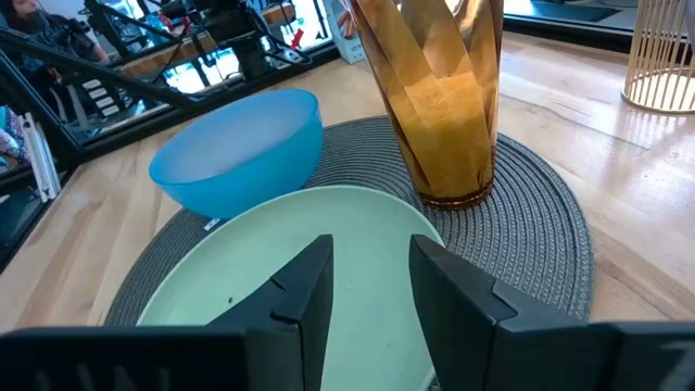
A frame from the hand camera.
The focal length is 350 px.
1. Need depth of the point at (630,205) from the camera.
About 22.2 cm.
2. Report the depth value at the point at (281,275).
About 7.9 cm.
3. what is distance of the point at (639,279) to the camera
About 18.3 cm.
4. How long would a straight line from the point at (532,116) to the point at (630,205) be?
About 14.0 cm.
5. i need the depth for the point at (532,116)
About 33.6 cm.
6. Guess how far the point at (174,82) is from the lens.
About 63.5 cm.
7. In this picture, how far from the camera is the point at (280,253)?
About 26.7 cm.
